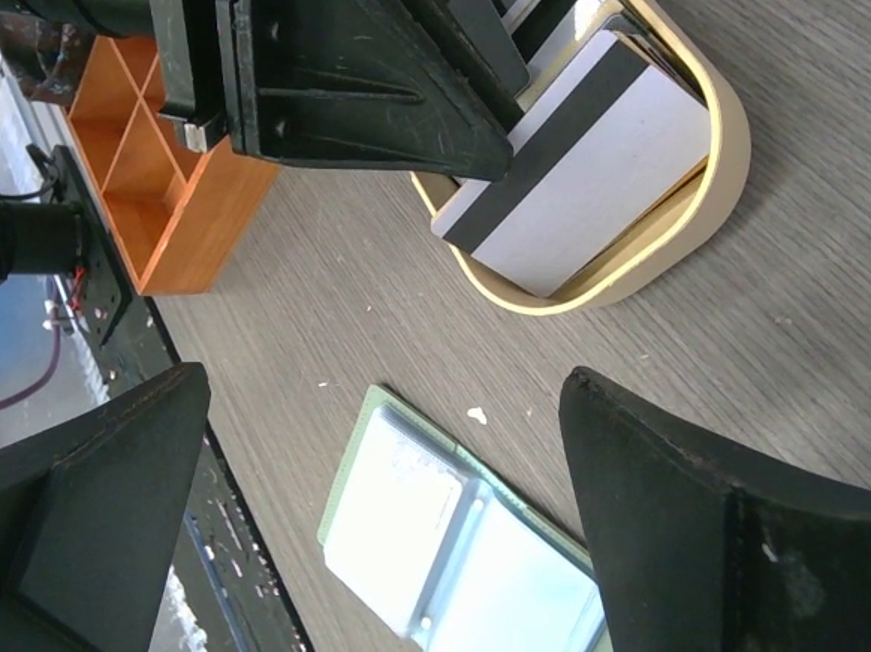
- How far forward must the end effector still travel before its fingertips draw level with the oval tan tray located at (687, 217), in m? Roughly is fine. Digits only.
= 0.06
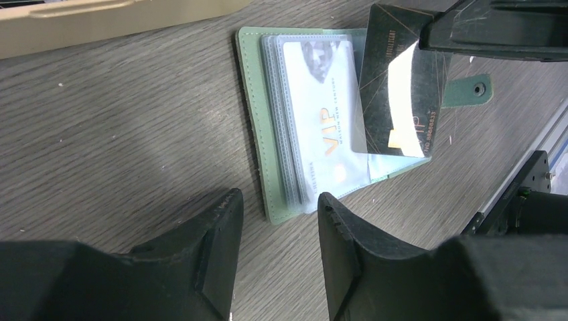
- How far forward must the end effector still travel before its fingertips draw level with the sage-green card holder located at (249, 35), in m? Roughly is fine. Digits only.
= 0.06
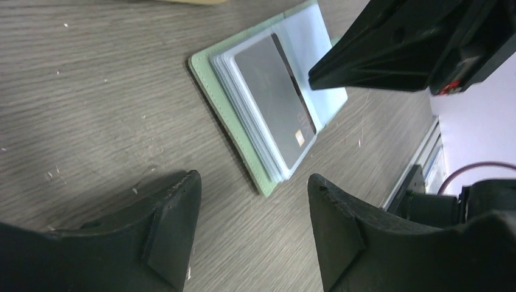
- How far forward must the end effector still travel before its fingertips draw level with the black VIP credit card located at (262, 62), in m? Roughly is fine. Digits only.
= 0.07
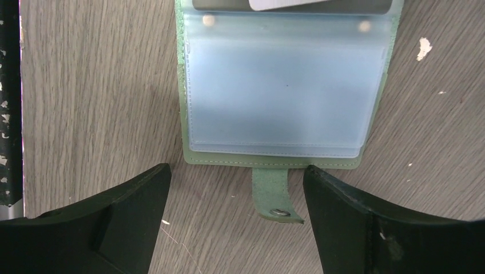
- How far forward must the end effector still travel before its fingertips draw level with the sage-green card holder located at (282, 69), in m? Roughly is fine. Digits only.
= 0.02
